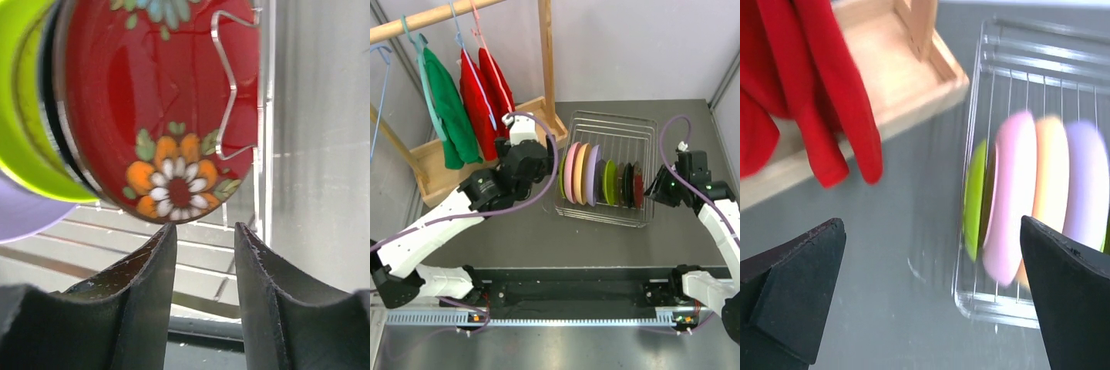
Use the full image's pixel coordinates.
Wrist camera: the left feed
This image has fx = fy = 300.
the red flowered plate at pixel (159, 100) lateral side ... Left
